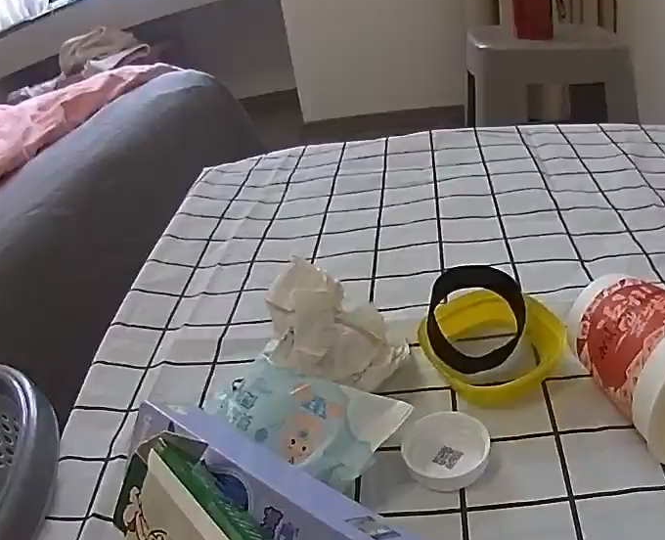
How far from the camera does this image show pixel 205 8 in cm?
229.0

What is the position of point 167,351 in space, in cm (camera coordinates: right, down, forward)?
(-10.6, 4.9, 37.5)

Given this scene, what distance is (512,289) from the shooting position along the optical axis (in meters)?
0.312

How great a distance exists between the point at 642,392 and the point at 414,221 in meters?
0.272

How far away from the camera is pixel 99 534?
0.256 metres

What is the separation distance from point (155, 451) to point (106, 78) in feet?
3.478

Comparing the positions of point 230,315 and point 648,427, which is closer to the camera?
point 648,427

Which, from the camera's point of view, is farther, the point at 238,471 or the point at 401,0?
the point at 401,0

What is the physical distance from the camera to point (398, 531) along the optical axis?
0.192 metres

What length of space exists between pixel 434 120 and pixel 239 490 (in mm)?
1915

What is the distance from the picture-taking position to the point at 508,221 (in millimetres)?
442

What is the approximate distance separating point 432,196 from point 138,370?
0.276m

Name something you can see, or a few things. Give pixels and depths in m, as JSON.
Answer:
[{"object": "lilac box", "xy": [325, 526], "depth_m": 0.184}, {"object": "white cap", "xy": [447, 453], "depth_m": 0.263}, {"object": "wet-wipe pack", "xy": [304, 428], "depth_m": 0.258}]

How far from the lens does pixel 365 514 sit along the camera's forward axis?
0.656ft

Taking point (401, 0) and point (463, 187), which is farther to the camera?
point (401, 0)

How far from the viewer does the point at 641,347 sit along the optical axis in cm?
22.3

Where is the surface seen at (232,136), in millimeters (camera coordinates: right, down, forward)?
(-212, -283, 1231)

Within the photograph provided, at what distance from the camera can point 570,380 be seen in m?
0.287
